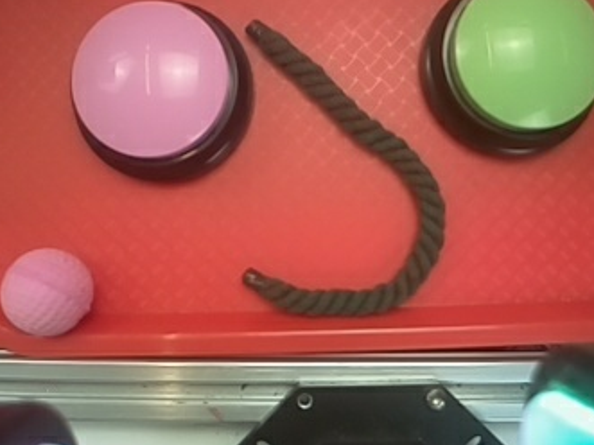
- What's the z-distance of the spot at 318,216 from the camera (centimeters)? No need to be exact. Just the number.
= 29
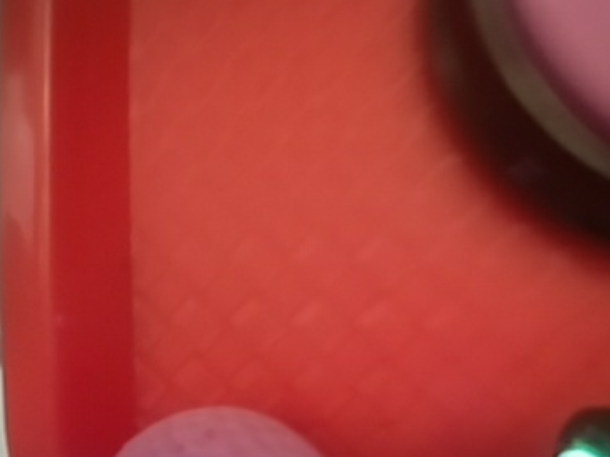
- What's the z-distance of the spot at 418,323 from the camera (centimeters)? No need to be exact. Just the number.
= 10
